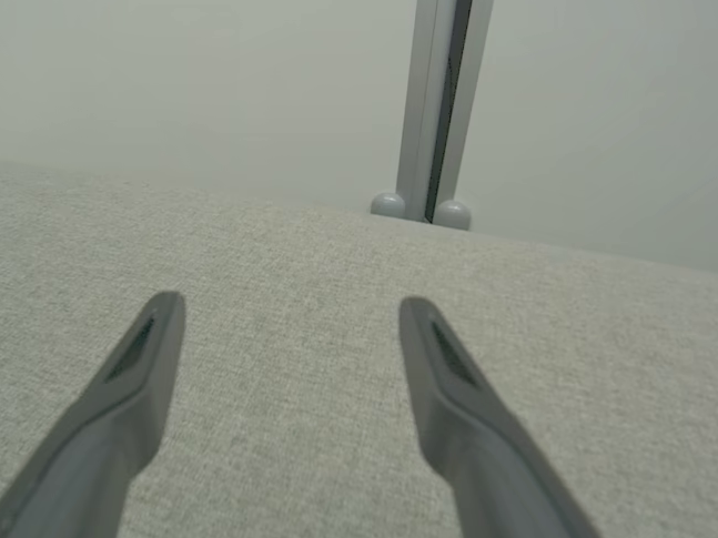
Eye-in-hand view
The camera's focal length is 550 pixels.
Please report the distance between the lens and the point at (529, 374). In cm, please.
20.7
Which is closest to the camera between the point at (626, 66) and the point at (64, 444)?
point at (64, 444)
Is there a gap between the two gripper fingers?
Yes, the two fingers are apart.
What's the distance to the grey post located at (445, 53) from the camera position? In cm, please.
52.3
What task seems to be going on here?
No clear task is visible; the gripper is just held open over an empty surface.
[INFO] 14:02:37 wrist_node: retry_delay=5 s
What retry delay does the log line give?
5 s
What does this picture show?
Two grey gripper fingers reach over an empty, speckled light-grey surface, with a pale wall or panels and upright metal strips behind it.
